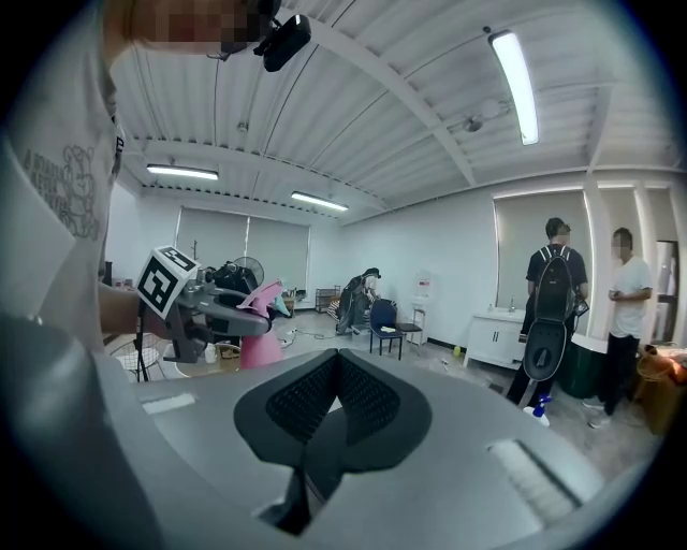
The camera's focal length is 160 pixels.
Input: Hey, which is nearer the camera, pixel (263,143) or pixel (381,271)?
(1) pixel (381,271) (2) pixel (263,143)
Output: (2)
Input: Estimate the true distance between pixel (363,161) and pixel (263,143).
(1) 0.7 m (2) 1.4 m
Output: (2)
Input: Check whether the distance from the camera to pixel (379,136) exceeds 0.97 m.
(1) Yes (2) No
Output: (1)
Input: Quick sanity check: pixel (363,161) more than 1 m out from the camera?
(1) No (2) Yes
Output: (2)
